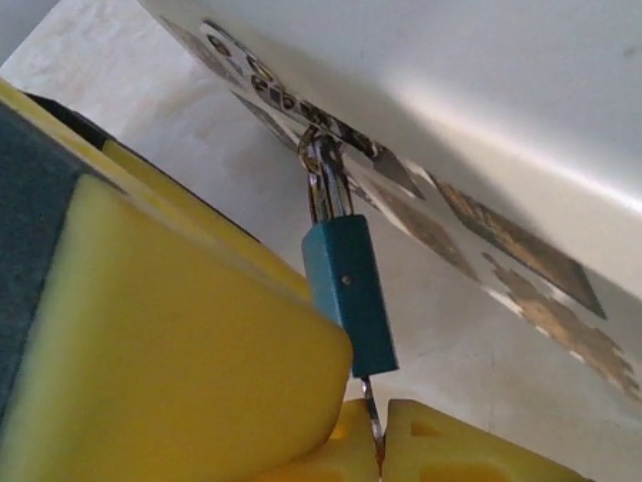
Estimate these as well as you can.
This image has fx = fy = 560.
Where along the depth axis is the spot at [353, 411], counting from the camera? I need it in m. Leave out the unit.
0.086
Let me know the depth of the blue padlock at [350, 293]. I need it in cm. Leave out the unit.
9.3
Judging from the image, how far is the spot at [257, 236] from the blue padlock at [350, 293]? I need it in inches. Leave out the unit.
3.9
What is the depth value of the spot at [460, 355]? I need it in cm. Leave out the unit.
12.6
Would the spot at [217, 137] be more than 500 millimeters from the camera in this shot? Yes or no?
no
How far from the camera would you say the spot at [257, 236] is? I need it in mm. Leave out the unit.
188
